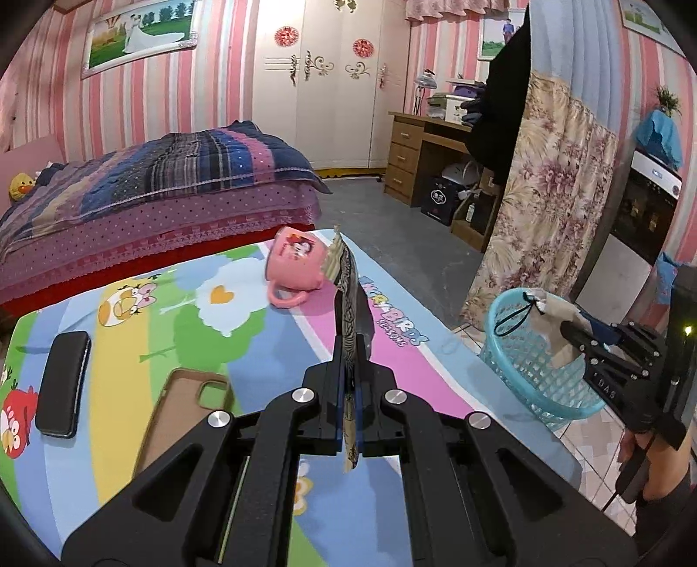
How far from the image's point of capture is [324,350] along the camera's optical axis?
0.285m

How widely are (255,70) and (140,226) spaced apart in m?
1.720

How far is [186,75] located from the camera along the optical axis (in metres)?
1.707

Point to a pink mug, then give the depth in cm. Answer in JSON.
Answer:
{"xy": [296, 271], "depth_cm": 32.4}

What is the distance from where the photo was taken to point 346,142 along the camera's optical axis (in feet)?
7.859

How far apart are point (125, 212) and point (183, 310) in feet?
2.594

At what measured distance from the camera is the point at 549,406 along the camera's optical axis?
0.209m

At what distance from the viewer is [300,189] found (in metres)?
1.018

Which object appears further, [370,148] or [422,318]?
[370,148]

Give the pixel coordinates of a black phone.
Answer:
[63,384]

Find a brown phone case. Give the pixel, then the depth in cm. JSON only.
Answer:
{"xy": [183, 410], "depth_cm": 20.0}

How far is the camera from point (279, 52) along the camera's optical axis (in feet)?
5.268

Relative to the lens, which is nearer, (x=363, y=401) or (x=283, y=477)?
(x=283, y=477)

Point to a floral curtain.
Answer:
(545, 210)

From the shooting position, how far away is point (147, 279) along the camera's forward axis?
1.073ft

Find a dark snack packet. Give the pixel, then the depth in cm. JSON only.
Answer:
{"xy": [349, 288], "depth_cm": 11.2}

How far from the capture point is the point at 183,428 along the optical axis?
0.186 m

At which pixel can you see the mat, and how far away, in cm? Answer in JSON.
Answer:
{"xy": [244, 305], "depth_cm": 32.7}

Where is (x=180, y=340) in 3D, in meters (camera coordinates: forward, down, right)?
(0.267, 0.074, -0.197)

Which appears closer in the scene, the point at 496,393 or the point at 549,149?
the point at 496,393

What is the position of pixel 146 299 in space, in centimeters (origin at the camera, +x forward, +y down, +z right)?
(29.8, 3.1, -28.3)

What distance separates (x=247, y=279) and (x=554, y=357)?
0.391m

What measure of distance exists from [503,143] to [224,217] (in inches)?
52.69
